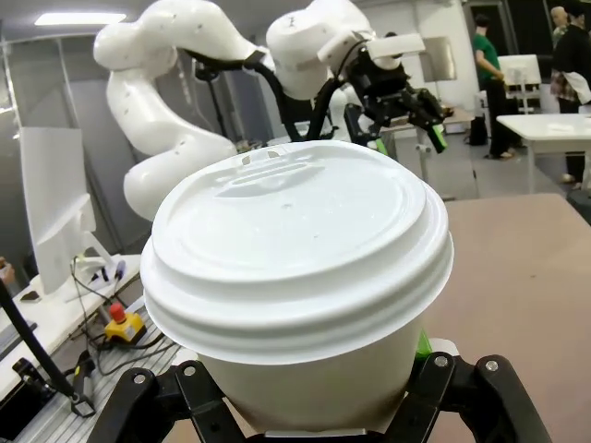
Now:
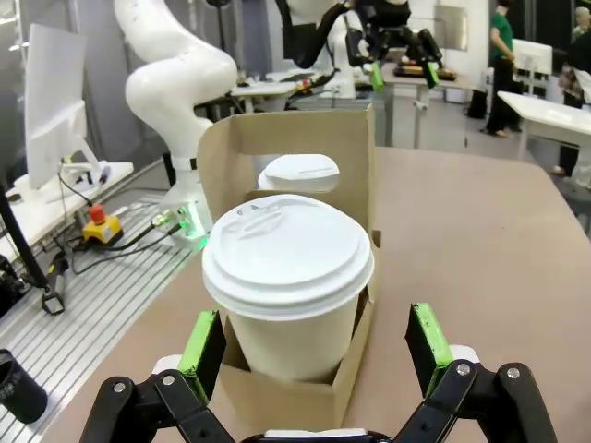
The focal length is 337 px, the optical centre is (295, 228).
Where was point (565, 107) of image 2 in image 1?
[563, 116]
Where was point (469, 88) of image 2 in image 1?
[468, 119]
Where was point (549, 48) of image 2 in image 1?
[534, 56]
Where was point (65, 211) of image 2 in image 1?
[83, 311]
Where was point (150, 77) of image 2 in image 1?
[147, 174]
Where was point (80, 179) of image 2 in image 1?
[95, 276]
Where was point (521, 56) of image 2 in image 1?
[509, 72]
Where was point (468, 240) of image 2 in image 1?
[500, 297]
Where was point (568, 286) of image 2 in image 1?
out of view
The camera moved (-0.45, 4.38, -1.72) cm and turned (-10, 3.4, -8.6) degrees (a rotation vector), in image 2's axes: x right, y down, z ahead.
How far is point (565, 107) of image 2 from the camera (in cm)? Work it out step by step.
Same point in image 1: (563, 116)
Lens distortion: too large to triangulate
Depth by eye ≈ 132.7 cm
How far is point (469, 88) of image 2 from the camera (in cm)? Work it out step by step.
Same point in image 1: (468, 119)
Lens distortion: too large to triangulate
Depth by eye ≈ 158.0 cm
